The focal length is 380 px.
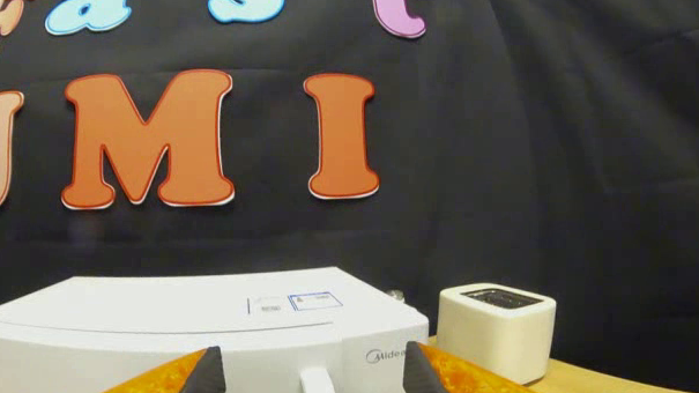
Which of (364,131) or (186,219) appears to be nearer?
(186,219)

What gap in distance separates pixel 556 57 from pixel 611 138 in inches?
14.26

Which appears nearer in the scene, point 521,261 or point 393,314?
point 393,314

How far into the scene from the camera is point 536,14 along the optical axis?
995 mm

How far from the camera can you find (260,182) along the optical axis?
0.781 m

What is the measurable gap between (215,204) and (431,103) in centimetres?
62.9

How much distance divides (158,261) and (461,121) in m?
0.857

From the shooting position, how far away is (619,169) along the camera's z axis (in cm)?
73.6

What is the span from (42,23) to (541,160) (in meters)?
1.473

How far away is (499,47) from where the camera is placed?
3.456ft

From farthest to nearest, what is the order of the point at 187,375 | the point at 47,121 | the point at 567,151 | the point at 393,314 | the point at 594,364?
the point at 567,151 > the point at 594,364 > the point at 47,121 > the point at 393,314 > the point at 187,375

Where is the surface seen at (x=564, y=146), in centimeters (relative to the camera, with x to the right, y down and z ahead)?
(63.6, -16.0, 94.7)

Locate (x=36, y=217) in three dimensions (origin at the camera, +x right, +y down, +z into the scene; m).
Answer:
(-0.693, 0.060, 0.606)

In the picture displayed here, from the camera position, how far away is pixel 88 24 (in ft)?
2.140

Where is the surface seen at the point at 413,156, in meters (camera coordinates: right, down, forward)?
(0.162, -0.113, 0.922)

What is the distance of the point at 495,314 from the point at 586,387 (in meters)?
0.250

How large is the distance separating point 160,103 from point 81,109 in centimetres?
19.0

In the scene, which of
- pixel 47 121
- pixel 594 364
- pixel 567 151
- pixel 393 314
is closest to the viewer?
pixel 393 314

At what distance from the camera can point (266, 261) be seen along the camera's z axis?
78.0cm

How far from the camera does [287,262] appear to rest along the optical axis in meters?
0.794

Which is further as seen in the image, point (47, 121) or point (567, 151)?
point (567, 151)

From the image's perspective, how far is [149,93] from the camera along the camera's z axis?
0.704 meters

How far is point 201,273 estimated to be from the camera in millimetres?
734
